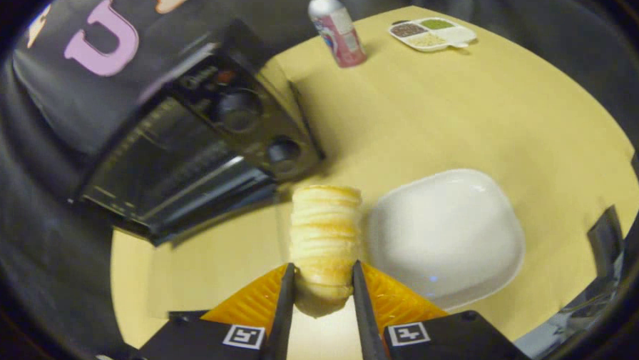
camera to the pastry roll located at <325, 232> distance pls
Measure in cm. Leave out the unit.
13.8
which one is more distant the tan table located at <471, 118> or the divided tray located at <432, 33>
divided tray
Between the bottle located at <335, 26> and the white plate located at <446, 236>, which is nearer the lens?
white plate
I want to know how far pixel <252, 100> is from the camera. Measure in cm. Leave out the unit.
16.6
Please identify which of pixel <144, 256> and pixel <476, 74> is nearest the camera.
pixel <476, 74>
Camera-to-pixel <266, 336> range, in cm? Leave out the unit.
6.3
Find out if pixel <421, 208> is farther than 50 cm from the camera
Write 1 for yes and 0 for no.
0
